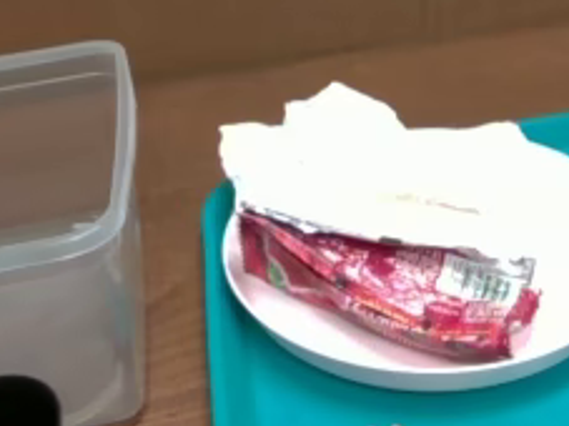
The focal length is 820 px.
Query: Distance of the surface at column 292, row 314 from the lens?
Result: 36 centimeters
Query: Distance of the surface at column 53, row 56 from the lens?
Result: 41 centimeters
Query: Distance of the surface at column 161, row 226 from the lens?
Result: 45 centimeters
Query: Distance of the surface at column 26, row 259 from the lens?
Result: 26 centimeters
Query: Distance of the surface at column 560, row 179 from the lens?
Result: 41 centimeters
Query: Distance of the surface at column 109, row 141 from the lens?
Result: 44 centimeters
